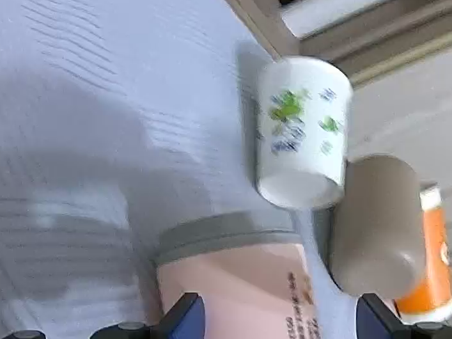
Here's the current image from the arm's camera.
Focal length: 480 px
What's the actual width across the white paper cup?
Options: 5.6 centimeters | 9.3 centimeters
5.6 centimeters

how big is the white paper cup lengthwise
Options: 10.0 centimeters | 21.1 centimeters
10.0 centimeters

